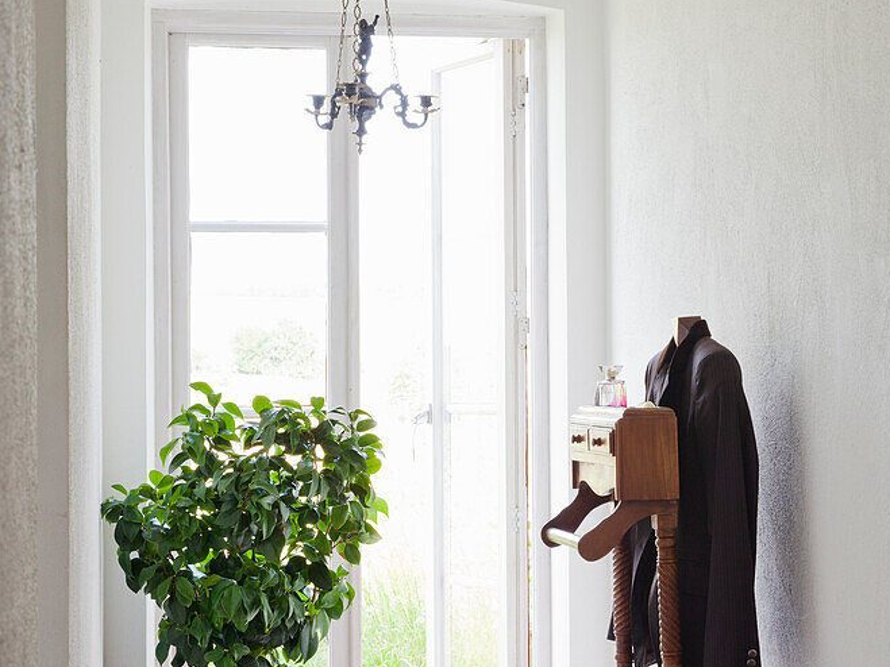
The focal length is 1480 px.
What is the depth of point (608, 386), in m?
3.256
